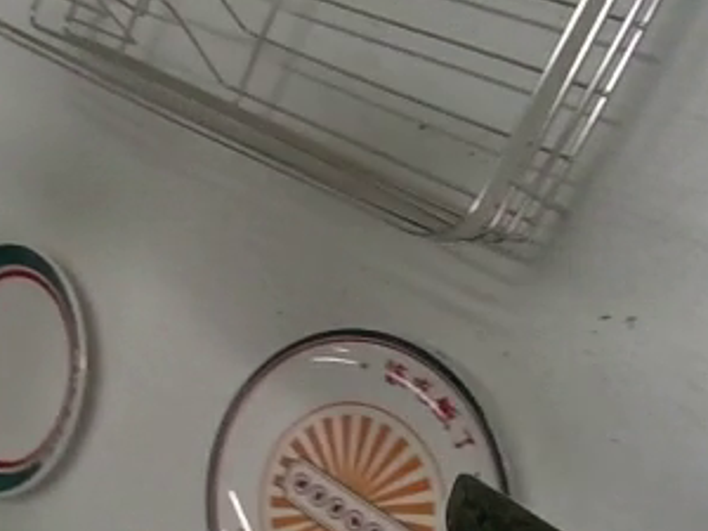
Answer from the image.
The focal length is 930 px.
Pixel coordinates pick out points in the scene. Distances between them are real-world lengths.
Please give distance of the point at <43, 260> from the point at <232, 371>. around 182 mm
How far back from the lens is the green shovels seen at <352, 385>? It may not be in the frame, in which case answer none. none
